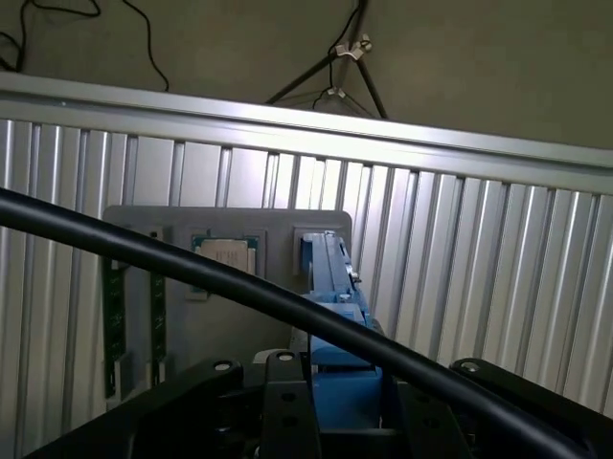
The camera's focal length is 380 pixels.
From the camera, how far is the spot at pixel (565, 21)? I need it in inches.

46.4 inches

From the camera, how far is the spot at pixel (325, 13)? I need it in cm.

115.6 centimeters

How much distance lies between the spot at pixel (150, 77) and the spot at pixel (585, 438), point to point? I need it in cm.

130.1 centimeters

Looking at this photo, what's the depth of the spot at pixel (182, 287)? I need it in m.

0.309 meters

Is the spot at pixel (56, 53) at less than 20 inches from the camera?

No

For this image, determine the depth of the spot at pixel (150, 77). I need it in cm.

114.4 centimeters

